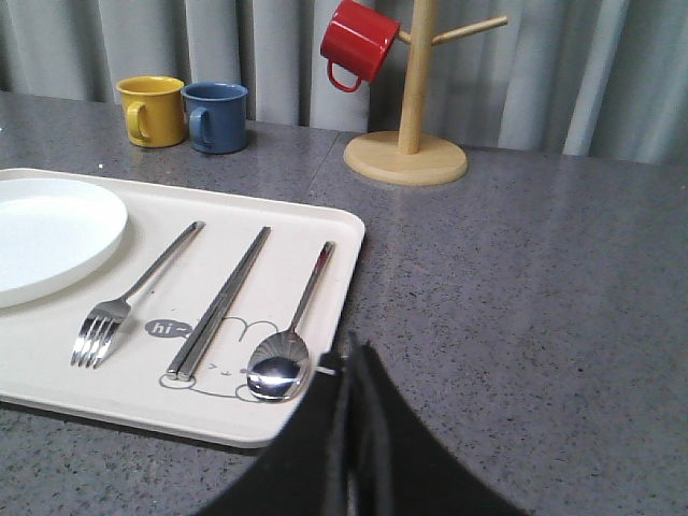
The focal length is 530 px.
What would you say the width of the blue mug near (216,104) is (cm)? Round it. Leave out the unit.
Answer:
7
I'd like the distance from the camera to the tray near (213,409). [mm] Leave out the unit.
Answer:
304
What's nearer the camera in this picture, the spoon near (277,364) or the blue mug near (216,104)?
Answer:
spoon
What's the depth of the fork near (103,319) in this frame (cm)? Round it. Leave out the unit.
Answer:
34
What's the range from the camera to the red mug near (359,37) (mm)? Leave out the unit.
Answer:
568
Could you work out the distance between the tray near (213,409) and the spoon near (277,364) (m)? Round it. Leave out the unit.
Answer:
0.05
